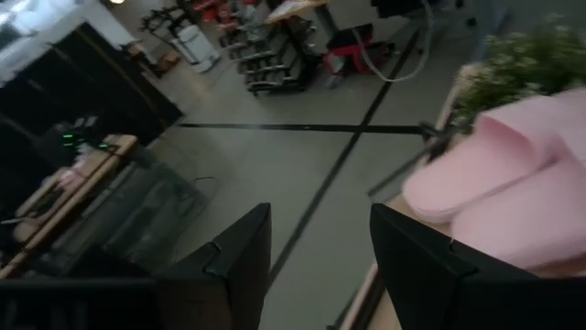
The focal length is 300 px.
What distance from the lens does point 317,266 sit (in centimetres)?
160.1

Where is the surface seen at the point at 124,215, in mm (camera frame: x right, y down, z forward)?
(-1355, 383, 2347)

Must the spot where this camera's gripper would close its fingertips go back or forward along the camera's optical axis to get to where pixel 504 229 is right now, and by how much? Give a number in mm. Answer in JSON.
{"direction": "forward", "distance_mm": 180}

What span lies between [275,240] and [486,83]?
1.64m

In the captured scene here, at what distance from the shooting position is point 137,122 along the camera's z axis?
3.94 metres

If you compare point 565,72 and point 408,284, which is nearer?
point 408,284

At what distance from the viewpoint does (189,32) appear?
494.9 centimetres

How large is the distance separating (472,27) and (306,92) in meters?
1.47

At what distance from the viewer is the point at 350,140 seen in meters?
2.14

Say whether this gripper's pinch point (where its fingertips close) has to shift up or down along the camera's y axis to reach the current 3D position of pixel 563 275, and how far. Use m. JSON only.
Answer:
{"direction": "down", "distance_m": 0.080}

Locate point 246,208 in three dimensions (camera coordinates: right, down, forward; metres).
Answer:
(-0.369, 0.312, 2.271)

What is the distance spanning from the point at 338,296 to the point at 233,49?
2.60 metres

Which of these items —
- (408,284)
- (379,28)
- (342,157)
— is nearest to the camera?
(408,284)

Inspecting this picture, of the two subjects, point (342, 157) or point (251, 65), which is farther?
point (251, 65)

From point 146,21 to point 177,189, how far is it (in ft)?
11.43

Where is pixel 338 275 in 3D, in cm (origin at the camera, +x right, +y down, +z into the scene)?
(21.9, 54.4, 149.7)

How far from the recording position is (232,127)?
11.104 feet

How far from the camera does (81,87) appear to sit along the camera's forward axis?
3.49 metres

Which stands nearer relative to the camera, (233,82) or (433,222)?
(433,222)

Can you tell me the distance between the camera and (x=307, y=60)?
2987 millimetres

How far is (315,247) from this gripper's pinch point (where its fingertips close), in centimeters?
164.0

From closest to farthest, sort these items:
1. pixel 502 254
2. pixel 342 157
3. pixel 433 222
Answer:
1. pixel 502 254
2. pixel 433 222
3. pixel 342 157

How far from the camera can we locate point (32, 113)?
3211 mm

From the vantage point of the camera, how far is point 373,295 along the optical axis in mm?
480

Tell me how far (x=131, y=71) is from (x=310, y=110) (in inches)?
105.11

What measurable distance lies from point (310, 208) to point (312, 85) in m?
1.53

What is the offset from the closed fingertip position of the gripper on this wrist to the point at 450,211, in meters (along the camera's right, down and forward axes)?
(0.165, 0.030, 0.223)
